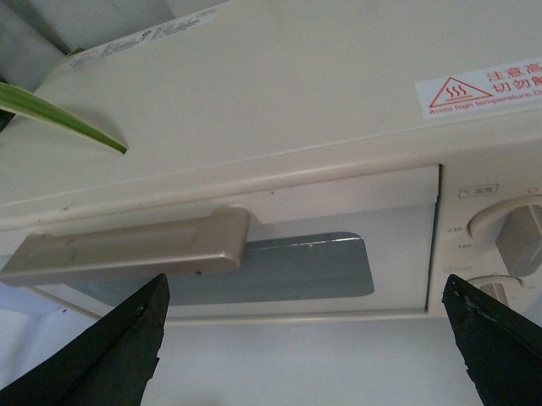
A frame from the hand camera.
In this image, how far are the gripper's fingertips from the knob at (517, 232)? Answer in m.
I estimate 0.097 metres.
